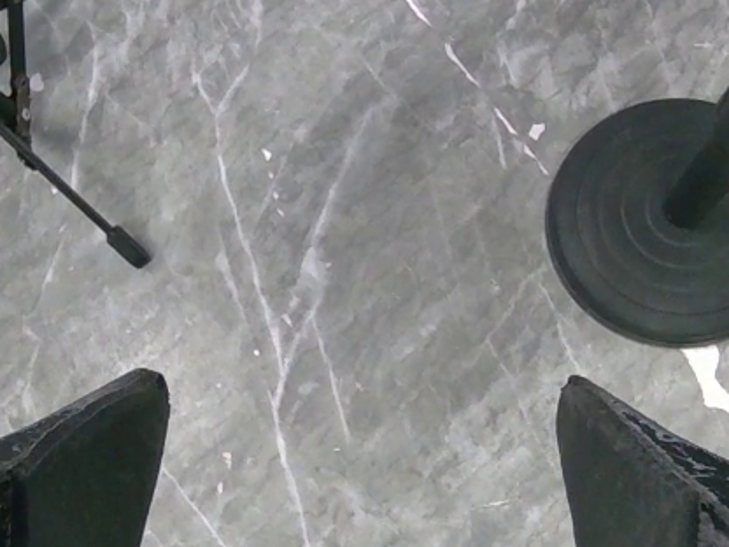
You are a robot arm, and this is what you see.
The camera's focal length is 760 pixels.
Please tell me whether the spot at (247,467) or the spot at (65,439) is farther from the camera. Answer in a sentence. Between the spot at (247,467) and the spot at (65,439), the one lying at greater depth is the spot at (247,467).
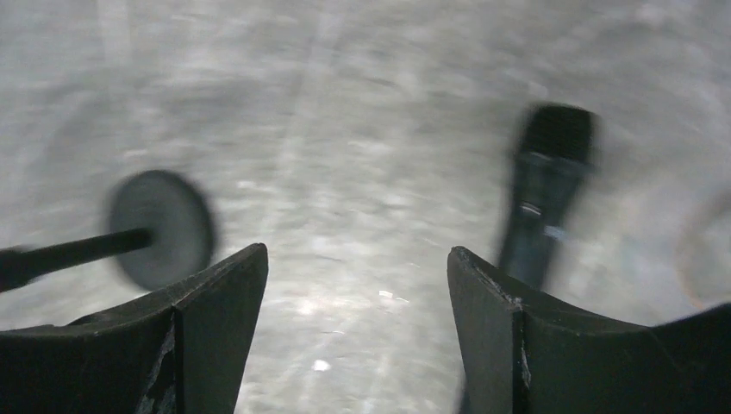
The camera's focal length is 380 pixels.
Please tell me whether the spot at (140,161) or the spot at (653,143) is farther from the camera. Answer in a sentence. Between the spot at (140,161) and the spot at (653,143), the one lying at greater depth is the spot at (140,161).
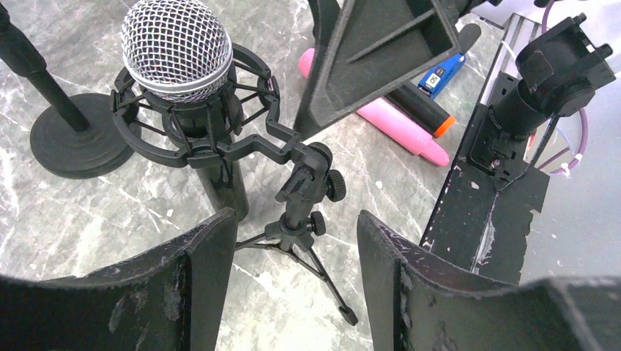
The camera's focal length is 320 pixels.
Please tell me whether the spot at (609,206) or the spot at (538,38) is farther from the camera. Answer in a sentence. Between the spot at (609,206) and the spot at (538,38), the one lying at greater depth is the spot at (609,206).
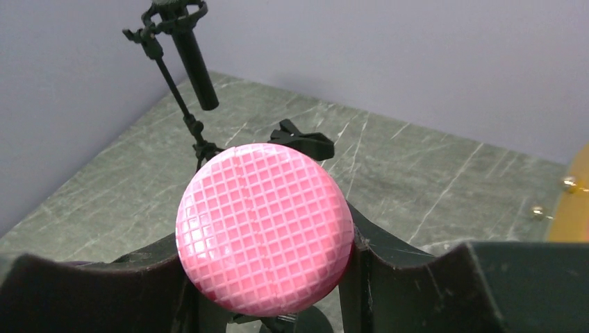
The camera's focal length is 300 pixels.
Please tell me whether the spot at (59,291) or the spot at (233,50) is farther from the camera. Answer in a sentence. Between the spot at (59,291) and the spot at (233,50), the one lying at greater depth is the spot at (233,50).
